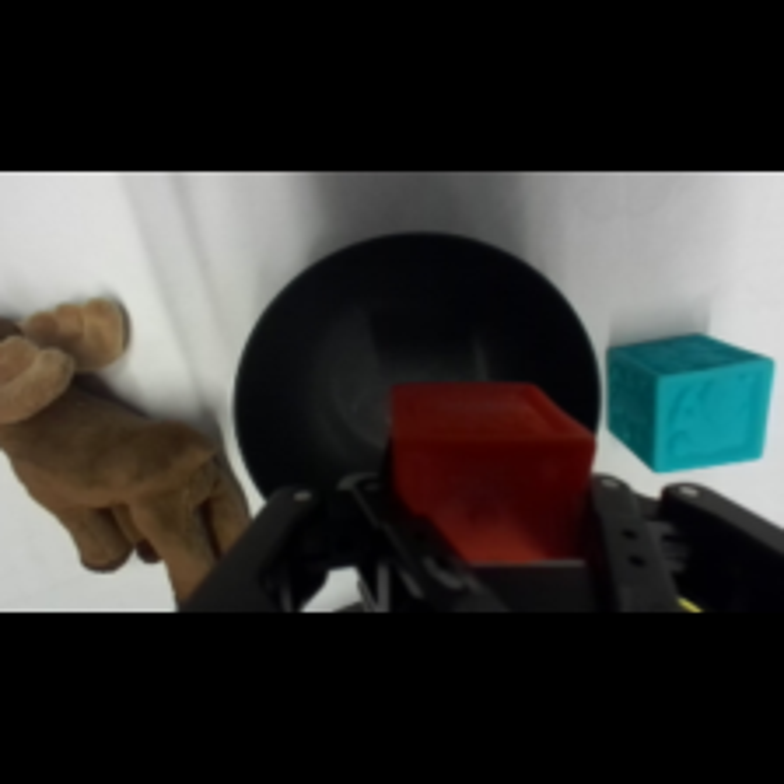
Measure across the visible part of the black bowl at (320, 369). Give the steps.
True size ≈ 15.6 cm
Edge pixels: (238, 390), (573, 314)
Apparent size = √((573 − 238)² + (390 − 314)²) = 344 px
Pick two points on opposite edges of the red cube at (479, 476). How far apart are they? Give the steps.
True size ≈ 5.2 cm
Edge pixels: (393, 476), (589, 476)
Apparent size = 589 − 393 = 196 px
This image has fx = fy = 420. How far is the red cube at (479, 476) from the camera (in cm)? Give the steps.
Distance = focal length × true size ÷ apparent size = 420 × 5.2 ÷ 196 = 11.1 cm
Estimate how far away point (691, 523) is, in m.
0.108
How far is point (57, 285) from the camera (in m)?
0.239
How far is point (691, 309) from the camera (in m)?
0.241
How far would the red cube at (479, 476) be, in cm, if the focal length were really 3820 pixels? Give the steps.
Distance = focal length × true size ÷ apparent size = 3820 × 5.2 ÷ 196 = 101.3 cm
